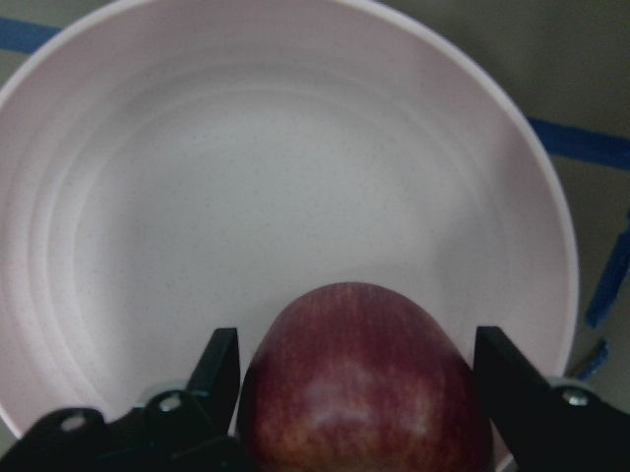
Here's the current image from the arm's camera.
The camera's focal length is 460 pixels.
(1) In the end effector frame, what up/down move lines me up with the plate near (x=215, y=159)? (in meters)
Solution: The TCP, moving up or down in the tool frame to center on the plate, needs to go 0.063 m up.
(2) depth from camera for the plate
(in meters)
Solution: The camera sees the plate at a depth of 0.155 m.
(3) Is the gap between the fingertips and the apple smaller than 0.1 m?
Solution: Yes
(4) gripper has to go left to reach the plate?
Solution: Yes
